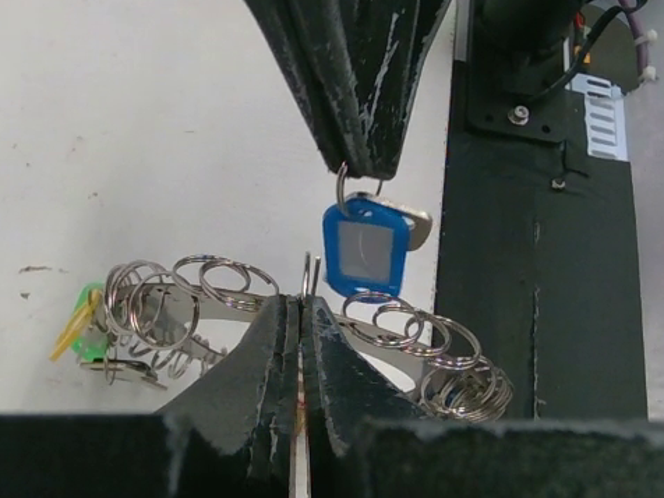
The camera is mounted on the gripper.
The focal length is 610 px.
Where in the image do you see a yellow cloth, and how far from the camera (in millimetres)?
not visible
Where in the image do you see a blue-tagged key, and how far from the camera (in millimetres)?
(366, 251), 160 millimeters
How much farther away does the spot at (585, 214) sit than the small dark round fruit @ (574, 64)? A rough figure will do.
not in view
